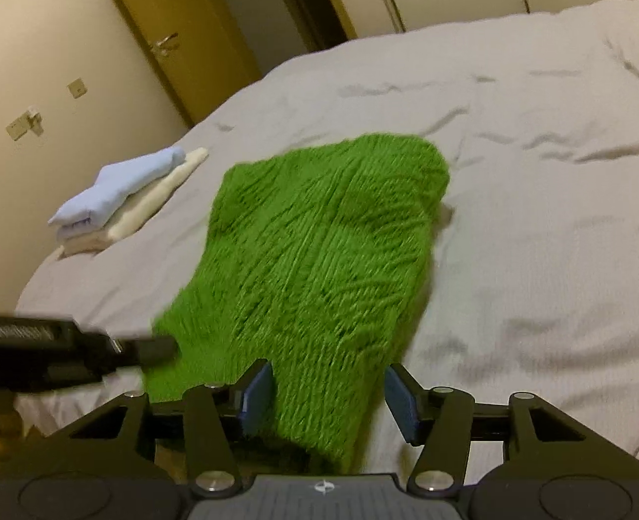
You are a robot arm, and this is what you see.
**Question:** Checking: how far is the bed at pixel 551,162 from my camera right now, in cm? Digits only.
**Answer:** 33.0

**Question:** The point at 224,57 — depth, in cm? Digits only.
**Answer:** 211.4

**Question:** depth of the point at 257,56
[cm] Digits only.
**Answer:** 326.5

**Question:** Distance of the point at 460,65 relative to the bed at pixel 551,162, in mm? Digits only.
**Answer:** 402

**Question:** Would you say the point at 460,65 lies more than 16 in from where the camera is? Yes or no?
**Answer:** yes

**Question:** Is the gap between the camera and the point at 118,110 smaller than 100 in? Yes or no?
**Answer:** yes

